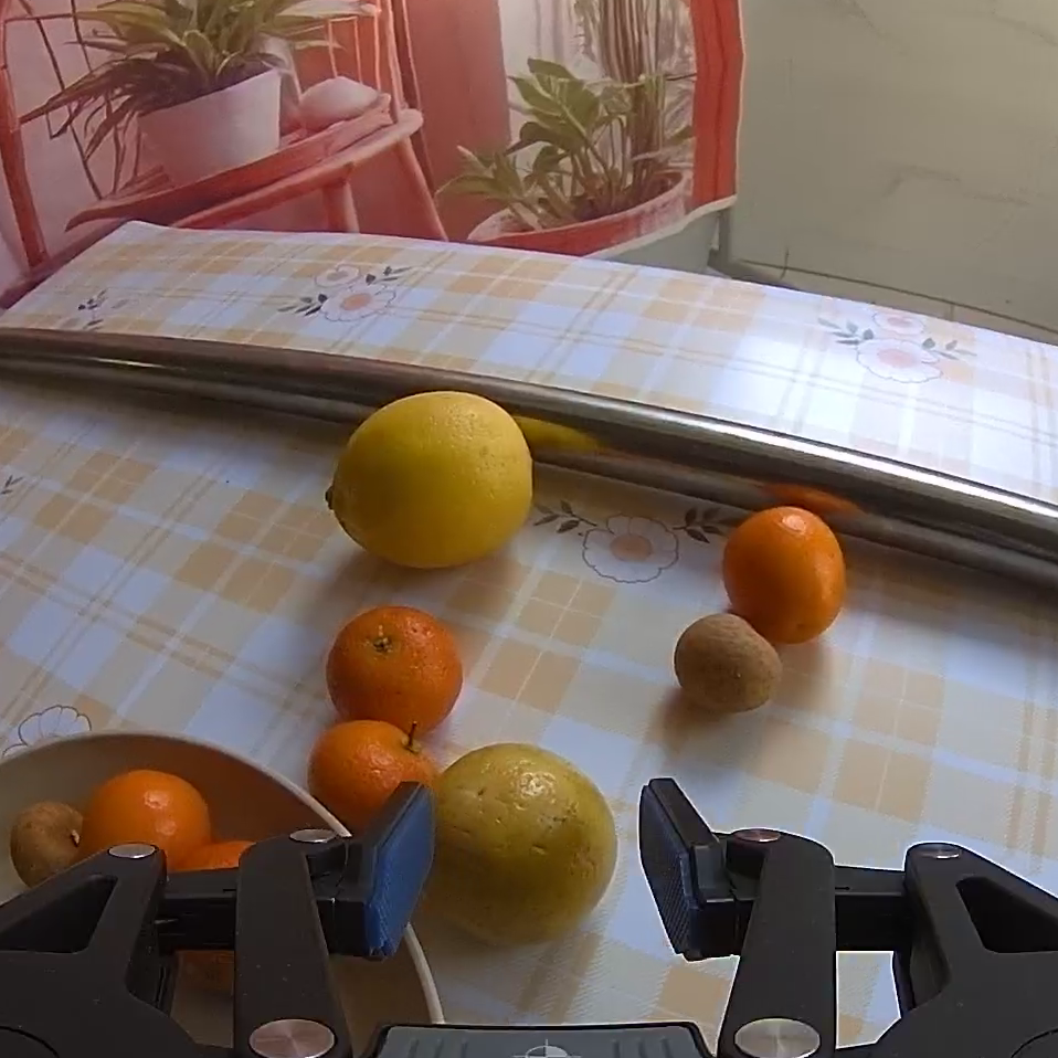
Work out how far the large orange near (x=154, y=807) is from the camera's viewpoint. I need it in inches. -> about 7.4 inches
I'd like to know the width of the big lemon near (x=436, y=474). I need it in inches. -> about 2.5 inches
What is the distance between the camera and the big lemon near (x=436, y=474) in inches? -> about 9.5 inches
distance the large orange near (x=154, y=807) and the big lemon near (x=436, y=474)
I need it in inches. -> about 4.9 inches
